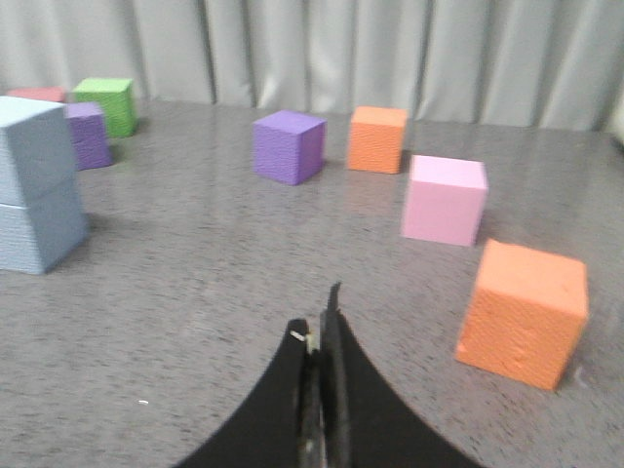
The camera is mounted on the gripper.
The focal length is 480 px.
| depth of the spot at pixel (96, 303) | 0.345 m |
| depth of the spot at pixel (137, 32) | 0.747 m |
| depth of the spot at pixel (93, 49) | 0.764 m |
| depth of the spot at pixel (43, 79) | 0.801 m |
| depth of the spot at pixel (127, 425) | 0.260 m |
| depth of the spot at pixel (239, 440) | 0.068 m |
